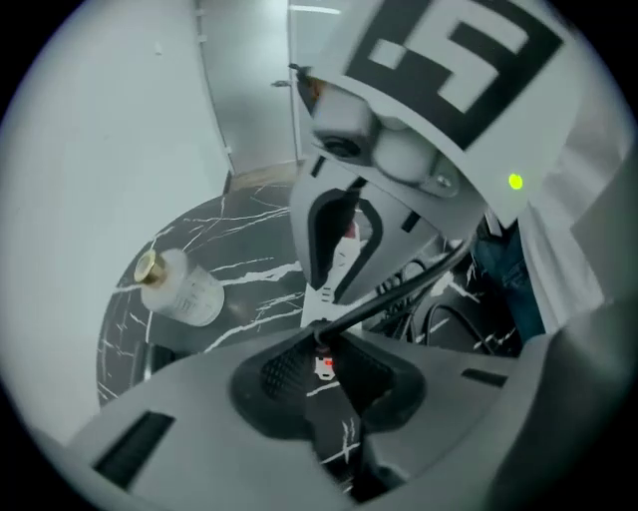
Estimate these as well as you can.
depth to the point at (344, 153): 72 millimetres.
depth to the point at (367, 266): 109 millimetres.
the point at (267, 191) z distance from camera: 289 millimetres.
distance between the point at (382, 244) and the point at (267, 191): 273 millimetres.
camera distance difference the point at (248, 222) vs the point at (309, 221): 122 millimetres.
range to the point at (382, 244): 100 millimetres.
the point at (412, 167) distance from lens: 60 millimetres.
